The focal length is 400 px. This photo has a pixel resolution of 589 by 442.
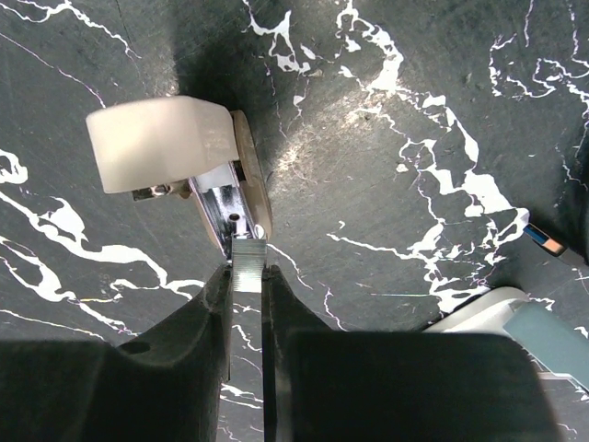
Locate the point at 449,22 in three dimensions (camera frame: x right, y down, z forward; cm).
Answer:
(4.8, -6.2, 12.8)

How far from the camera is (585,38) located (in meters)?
0.135

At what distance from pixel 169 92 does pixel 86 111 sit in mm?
31

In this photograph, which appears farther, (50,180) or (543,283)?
(543,283)

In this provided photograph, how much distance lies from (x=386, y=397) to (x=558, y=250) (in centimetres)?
18.1

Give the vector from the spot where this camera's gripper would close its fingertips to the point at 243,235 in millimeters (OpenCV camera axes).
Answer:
(-2, -14, 1)

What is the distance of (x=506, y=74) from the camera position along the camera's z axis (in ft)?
0.461

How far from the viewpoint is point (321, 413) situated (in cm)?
3.0

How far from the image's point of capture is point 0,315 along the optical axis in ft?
0.660

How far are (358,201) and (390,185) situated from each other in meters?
0.015

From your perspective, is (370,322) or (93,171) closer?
(93,171)

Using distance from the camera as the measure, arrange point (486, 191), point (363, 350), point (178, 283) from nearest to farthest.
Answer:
point (363, 350) < point (486, 191) < point (178, 283)

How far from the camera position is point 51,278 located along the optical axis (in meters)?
0.187

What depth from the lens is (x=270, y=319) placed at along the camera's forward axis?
0.089 metres

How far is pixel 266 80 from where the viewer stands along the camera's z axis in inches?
5.29

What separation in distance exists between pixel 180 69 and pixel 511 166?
5.22 inches

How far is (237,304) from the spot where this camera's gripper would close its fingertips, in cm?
6.8

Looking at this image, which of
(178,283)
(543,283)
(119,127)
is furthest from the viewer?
(543,283)

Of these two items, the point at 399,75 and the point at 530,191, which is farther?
the point at 530,191

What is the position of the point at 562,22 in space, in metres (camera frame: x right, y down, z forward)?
(0.084, -0.063, 0.131)

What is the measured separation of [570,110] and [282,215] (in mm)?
114

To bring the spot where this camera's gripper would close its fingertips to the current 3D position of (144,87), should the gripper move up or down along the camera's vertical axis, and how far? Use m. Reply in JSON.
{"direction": "up", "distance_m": 0.064}

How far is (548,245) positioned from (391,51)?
10.8cm

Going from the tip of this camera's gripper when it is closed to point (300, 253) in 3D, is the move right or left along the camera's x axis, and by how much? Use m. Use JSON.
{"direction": "right", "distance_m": 0.020}

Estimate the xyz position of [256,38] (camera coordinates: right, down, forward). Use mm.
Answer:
(-12, -58, 125)

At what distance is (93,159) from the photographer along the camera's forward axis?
14.7 cm

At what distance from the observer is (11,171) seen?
147mm
